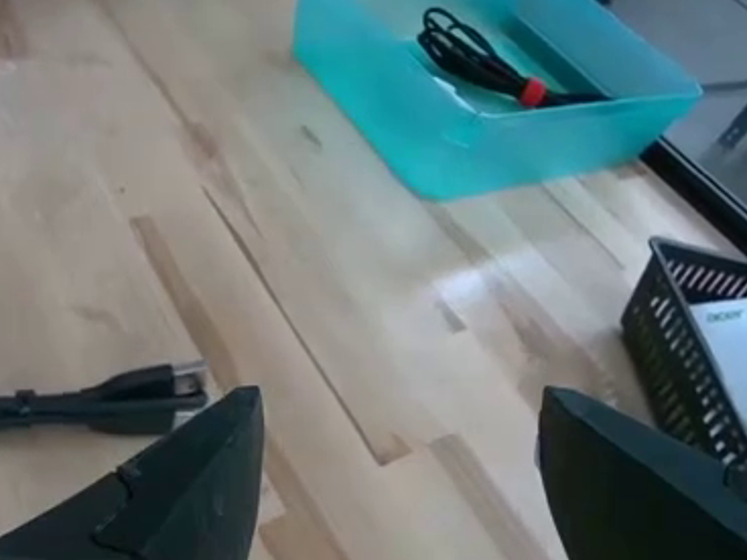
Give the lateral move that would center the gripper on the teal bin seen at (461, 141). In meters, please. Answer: 0.049 meters right.
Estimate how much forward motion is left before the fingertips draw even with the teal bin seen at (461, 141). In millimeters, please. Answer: Approx. 270 millimeters.
